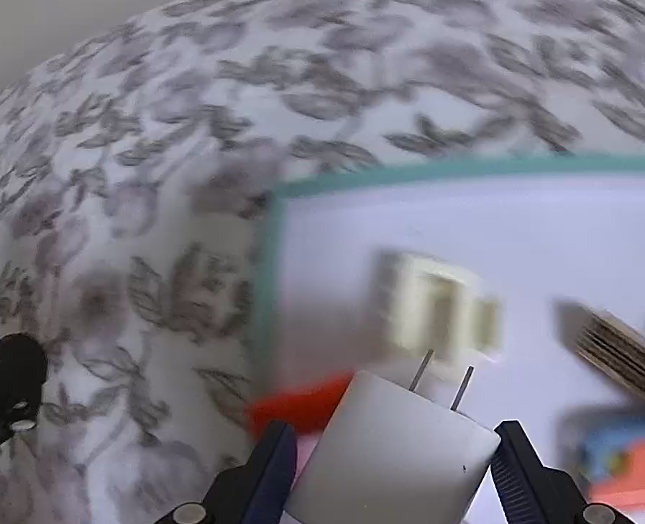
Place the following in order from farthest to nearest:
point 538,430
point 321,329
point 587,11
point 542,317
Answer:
point 587,11
point 321,329
point 542,317
point 538,430

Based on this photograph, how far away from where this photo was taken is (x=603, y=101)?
0.235m

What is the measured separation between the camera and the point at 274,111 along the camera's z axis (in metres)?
0.296

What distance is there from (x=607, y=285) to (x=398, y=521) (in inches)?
6.43

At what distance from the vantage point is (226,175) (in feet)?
0.930

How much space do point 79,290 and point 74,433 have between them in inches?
3.90

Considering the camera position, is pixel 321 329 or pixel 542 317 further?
pixel 321 329

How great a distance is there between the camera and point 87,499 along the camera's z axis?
21.6 centimetres

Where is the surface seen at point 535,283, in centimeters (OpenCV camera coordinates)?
(10.3, 0.9, 19.8)

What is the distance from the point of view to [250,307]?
0.780ft

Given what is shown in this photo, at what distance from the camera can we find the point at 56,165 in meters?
0.364

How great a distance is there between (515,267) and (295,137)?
16.0 centimetres

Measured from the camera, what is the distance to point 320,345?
0.215 metres

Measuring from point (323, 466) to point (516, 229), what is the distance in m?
0.163

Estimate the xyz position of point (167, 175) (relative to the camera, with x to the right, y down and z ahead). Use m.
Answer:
(-0.112, -0.063, 0.301)

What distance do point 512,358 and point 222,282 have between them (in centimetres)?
16.1

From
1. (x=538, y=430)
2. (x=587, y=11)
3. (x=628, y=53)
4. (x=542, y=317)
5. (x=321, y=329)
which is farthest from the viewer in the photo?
(x=587, y=11)

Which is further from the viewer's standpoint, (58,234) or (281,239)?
(58,234)

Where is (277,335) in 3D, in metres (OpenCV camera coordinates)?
(-0.023, 0.037, 0.222)

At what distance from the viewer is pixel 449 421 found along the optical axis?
0.102 meters

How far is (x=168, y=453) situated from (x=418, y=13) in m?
0.355

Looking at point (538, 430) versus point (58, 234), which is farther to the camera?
point (58, 234)

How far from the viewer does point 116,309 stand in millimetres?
266
